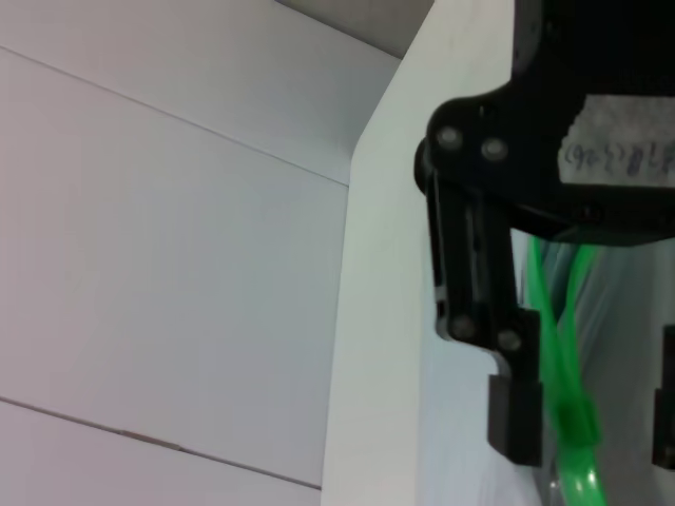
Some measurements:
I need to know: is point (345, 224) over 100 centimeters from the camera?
No.
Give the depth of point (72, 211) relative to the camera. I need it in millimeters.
599
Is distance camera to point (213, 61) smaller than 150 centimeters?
Yes.
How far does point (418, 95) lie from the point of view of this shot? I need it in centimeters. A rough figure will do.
67
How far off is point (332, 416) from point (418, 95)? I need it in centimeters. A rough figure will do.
34
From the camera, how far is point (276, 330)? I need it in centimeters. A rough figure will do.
62
